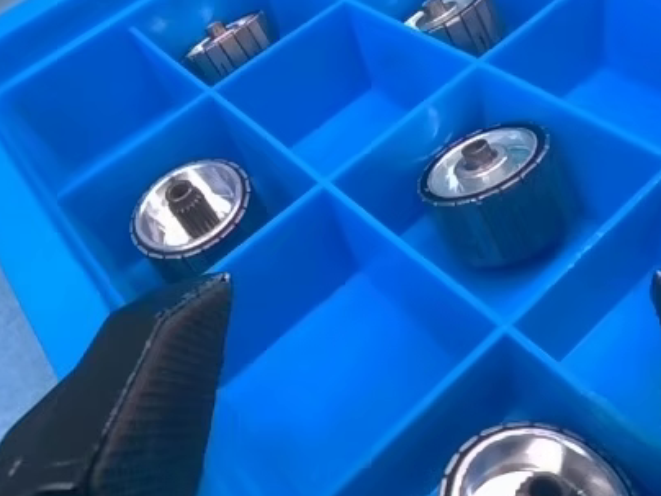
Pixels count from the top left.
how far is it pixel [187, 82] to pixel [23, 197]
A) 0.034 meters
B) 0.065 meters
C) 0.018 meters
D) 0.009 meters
B) 0.065 meters
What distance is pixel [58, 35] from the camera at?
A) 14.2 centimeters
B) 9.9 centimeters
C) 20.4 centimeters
C) 20.4 centimeters
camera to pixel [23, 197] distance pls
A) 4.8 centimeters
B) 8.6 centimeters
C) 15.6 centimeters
C) 15.6 centimeters
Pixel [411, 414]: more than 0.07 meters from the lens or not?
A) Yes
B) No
A) Yes
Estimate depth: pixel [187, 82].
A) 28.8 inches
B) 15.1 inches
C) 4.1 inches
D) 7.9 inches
D) 7.9 inches
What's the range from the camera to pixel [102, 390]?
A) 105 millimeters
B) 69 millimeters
B) 69 millimeters
